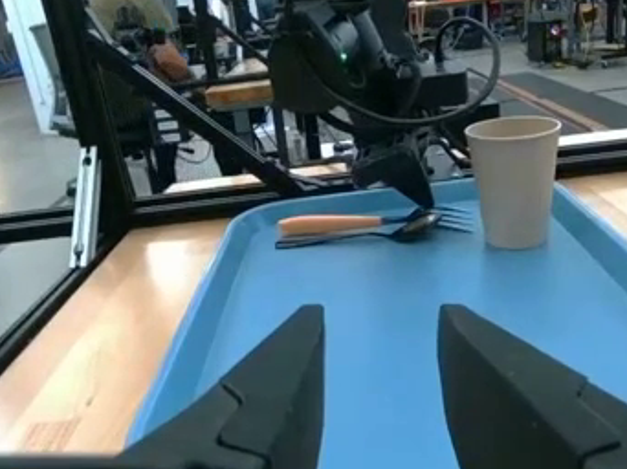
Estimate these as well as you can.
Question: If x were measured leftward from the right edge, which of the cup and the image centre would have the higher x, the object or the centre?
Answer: the centre

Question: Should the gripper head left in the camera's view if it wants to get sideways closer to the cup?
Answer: no

